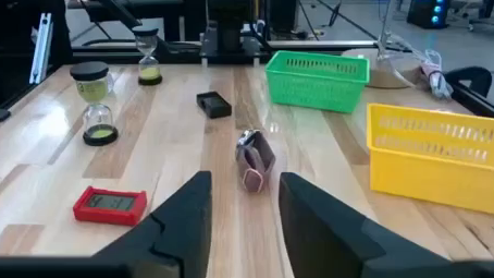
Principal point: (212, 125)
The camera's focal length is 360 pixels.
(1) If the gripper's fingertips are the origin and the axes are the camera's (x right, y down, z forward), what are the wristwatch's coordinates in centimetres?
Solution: (3.5, 1.0, 27.9)
